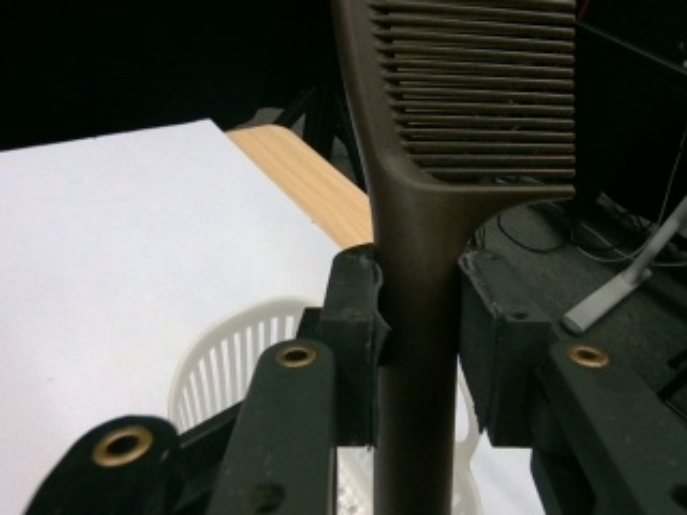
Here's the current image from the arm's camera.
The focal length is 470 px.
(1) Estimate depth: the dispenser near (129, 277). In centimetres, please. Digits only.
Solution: dispenser not visible
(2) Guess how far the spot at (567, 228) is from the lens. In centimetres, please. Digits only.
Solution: 163.1
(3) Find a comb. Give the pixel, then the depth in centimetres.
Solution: (439, 151), 9.1 cm
